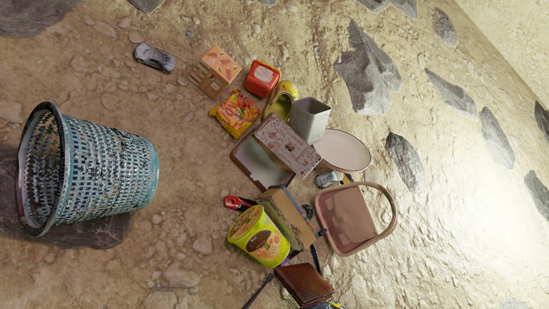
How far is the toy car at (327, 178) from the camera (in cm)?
117.0
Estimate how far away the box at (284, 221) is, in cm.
98.2
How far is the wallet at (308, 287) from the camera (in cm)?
95.1
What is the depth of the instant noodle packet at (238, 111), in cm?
106.7
